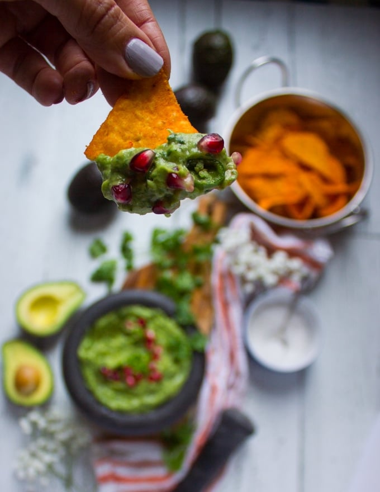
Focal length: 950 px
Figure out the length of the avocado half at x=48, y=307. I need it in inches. Roughly 3.2 inches.
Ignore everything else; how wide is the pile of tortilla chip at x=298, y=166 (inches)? Just about 4.7 inches.
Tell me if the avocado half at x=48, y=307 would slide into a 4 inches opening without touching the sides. Yes
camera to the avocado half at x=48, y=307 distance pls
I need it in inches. Its depth is about 43.4 inches.
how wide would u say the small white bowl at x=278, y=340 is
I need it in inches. That'd be about 3.6 inches.
